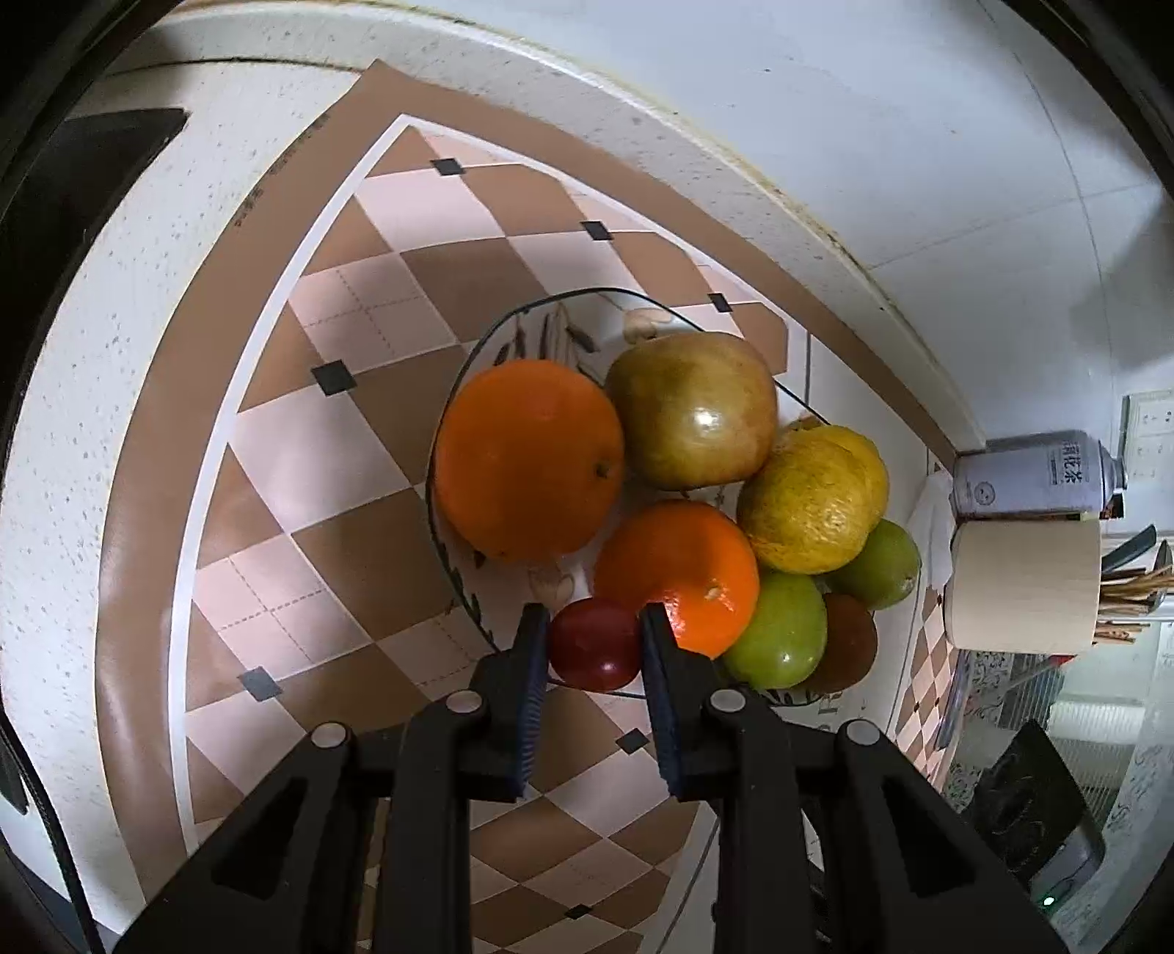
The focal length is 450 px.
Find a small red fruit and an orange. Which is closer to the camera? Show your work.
Small red fruit: at (593, 644), depth ≈ 10.8 cm
Orange: at (679, 577), depth ≈ 14.2 cm
Compare the depths: 10.8 < 14.2
Closer to the camera: small red fruit
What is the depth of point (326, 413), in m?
0.144
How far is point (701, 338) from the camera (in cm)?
14.6
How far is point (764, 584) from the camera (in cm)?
17.6
